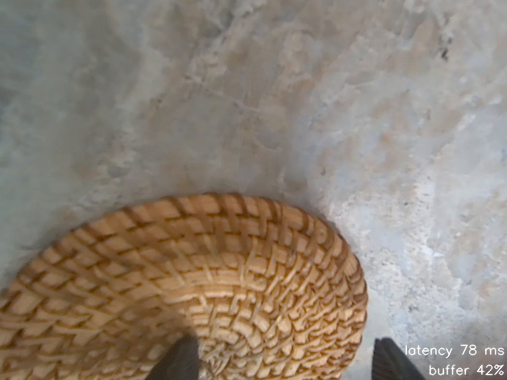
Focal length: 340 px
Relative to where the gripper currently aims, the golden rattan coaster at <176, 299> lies 0.027 m left and 0.020 m up.
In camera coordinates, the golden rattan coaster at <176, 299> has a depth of 0.086 m.
